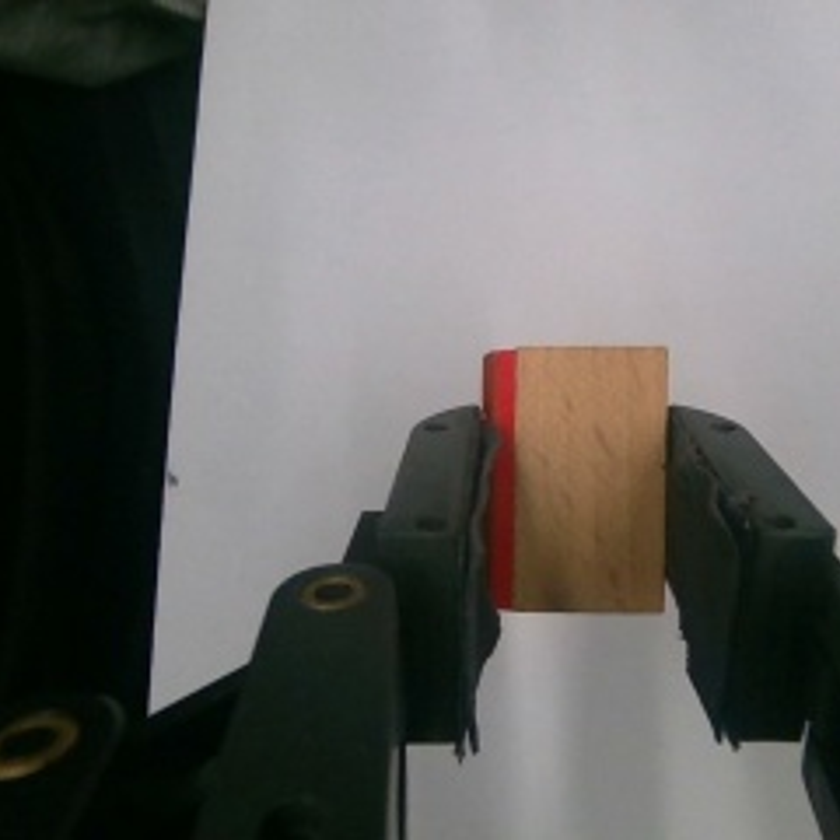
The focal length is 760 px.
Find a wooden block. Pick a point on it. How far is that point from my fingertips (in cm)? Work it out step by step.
Where the fingertips would meet: pixel (570, 464), depth ≈ 11.2 cm
Wooden block: pixel (575, 397), depth ≈ 9.0 cm
Ahead = object depth - fingertip depth = 9.0 - 11.2 = -2.2 cm
Right of the fingertips ≈ -0.1 cm
Down from the fingertips ≈ -0.9 cm
Distance = √(ahead² + right² + down²) = √((-2.2)² + (-0.1)² + (-0.9)²) = 2.4 cm
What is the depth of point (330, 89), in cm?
19.0
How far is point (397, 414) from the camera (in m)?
0.169
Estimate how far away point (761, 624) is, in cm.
7.3
